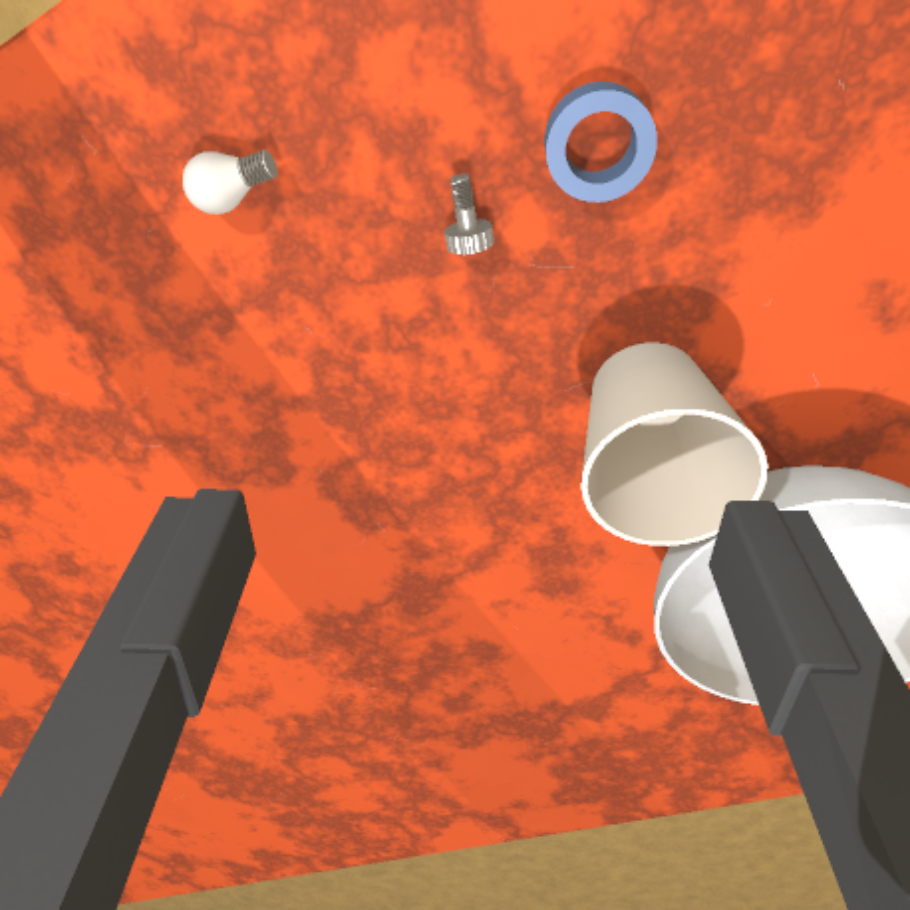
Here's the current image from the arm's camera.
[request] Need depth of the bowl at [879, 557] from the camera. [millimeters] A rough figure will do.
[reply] 456 mm, roughly.
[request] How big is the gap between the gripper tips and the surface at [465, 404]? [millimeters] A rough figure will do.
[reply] Looks like 298 mm.
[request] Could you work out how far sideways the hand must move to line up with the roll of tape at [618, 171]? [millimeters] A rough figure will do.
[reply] Estimate: 65 mm right.
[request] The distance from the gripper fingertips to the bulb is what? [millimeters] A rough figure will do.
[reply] I estimate 265 mm.
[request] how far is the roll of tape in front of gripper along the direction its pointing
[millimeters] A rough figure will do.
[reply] 242 mm more.
